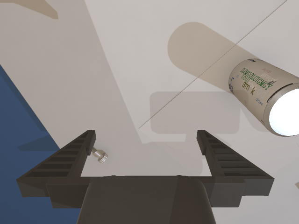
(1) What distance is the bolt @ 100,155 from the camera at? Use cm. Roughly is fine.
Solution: 39
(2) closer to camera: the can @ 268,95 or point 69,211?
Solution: can @ 268,95
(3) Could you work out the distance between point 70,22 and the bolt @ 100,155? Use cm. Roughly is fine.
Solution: 22
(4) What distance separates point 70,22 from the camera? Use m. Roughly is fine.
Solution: 0.31
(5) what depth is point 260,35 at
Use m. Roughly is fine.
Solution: 0.32
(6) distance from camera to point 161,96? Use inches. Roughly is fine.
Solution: 14
